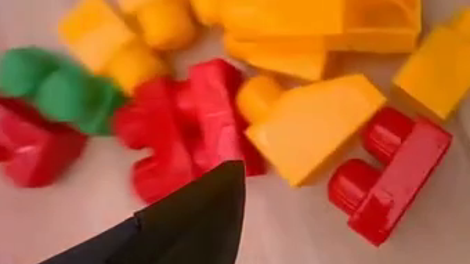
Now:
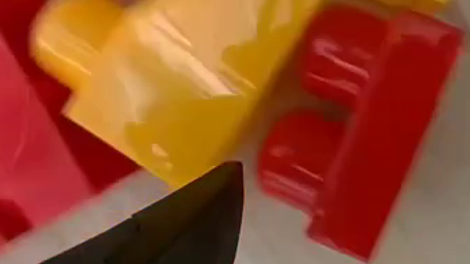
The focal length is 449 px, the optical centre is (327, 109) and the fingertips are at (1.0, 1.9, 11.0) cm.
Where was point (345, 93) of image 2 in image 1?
[385, 155]
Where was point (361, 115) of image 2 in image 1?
[390, 168]
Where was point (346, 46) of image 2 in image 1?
[390, 130]
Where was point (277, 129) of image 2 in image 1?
[344, 168]
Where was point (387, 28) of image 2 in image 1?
[414, 126]
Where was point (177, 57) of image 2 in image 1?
[305, 119]
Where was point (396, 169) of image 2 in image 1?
[402, 201]
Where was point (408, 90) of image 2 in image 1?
[417, 160]
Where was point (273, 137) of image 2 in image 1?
[340, 171]
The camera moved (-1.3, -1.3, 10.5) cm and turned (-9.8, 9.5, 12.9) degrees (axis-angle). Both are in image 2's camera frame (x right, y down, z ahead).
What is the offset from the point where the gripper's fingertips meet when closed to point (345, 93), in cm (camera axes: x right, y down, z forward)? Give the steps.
In image 1: (385, 155)
Lens distortion: small
Without the rotation = (385, 155) rotated by (9.8, -9.5, -12.9) degrees = (311, 73)
Disparity in x = 311 - 345 = -34 px
Pixels from centre = 311 - 327 = -16 px
Depth = (focal length * move right - pixels from centre * move ahead) / disparity = (449 * (-1.3) - (-16) * 10.5) / (-34) = (-583.7 - (-168)) / (-34) = -415.7 / (-34) = 12.2 cm
Right of the camera = (x - centre x) * depth / focal length = (345 - 327) * 12.2 / 449 = 0.5 cm
Down from the camera = (y - centre y) * depth / focal length = (93 - 109) * 12.2 / 449 = -0.4 cm
Offset = (right, down, depth) - fingertips = (0.5, -0.4, 12.2) - (1.0, 1.9, 11.0) = (-0.5, -2.3, 1.2) cm
Between the fingers? no
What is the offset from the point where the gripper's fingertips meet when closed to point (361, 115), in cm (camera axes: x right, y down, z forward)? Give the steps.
In image 1: (390, 168)
Lens distortion: small
Without the rotation = (390, 168) rotated by (9.8, -9.5, -12.9) degrees = (318, 84)
Disparity in x = 318 - 361 = -43 px
Pixels from centre = 318 - 327 = -9 px
Depth = (focal length * move right - pixels from centre * move ahead) / disparity = (449 * (-1.3) - (-9) * 10.5) / (-43) = (-583.7 - (-94.5)) / (-43) = -489.2 / (-43) = 11.4 cm
Right of the camera = (x - centre x) * depth / focal length = (361 - 327) * 11.4 / 449 = 0.9 cm
Down from the camera = (y - centre y) * depth / focal length = (115 - 109) * 11.4 / 449 = 0.2 cm
Offset = (right, down, depth) - fingertips = (0.9, 0.2, 11.4) - (1.0, 1.9, 11.0) = (-0.1, -1.7, 0.4) cm
Between the fingers? maybe
